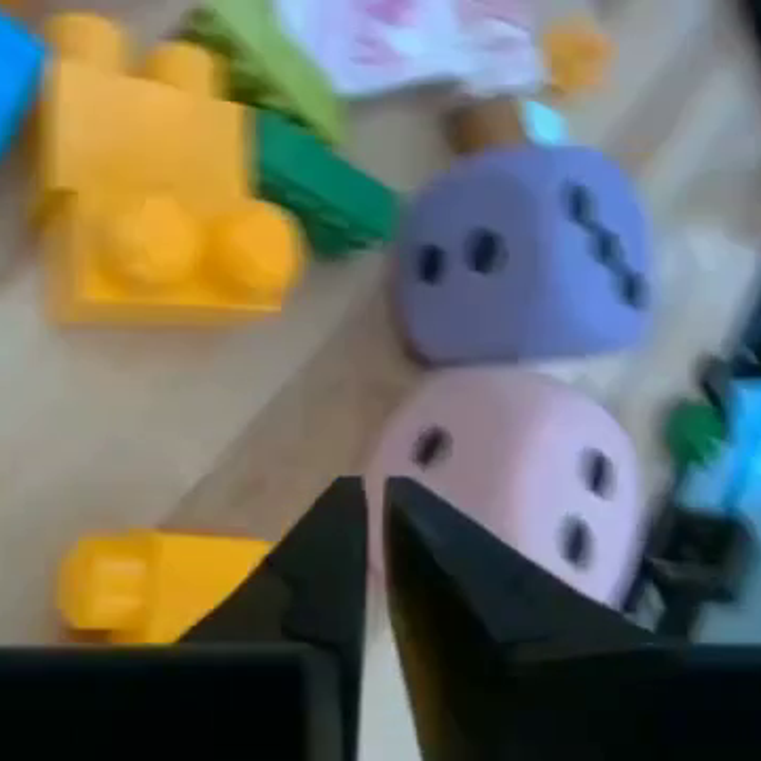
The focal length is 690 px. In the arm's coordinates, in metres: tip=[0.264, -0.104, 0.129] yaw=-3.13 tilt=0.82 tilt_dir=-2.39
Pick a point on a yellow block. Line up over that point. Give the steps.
Yellow block: at (146, 586)
Going straight down, the gripper lands at: (86, 503)
Gap right in the image ≈ 0.007 m
Gap up in the image ≈ -0.023 m
Image right, in the arm's axes = (cos(yaw), sin(yaw)) = (cos(-3.13), sin(-3.13)) = (-1.000, -0.012)
Image up, in the arm's axes = (-sin(yaw), cos(yaw)) = (0.012, -1.000)
Move = gap right × image right + gap up × image up = 0.007 × (-1.000, -0.012) + (-0.023) × (0.012, -1.000) = (-0.007, 0.023) m
Goal = tip + move = (0.264, -0.104) + (-0.007, 0.023) = (0.257, -0.081) m
Length of the move = √((-0.007)² + 0.023²) = 0.024 m
Lined up to begin with (within 0.02 m)? 0.024 ≥ 0.02, so no
